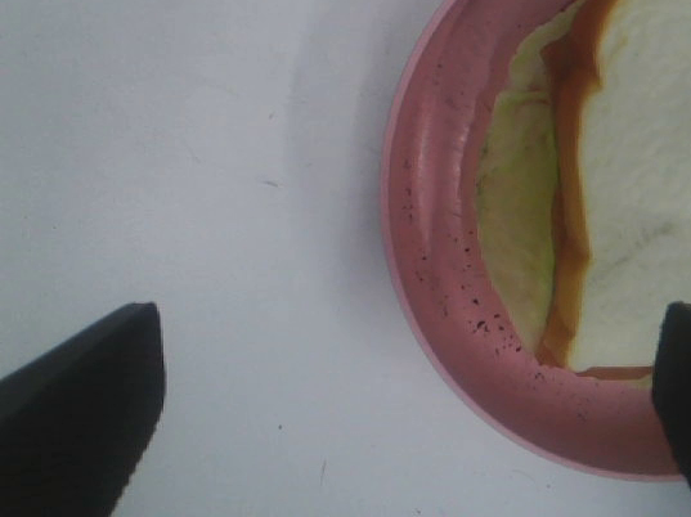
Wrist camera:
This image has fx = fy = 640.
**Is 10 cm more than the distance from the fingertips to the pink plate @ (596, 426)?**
No.

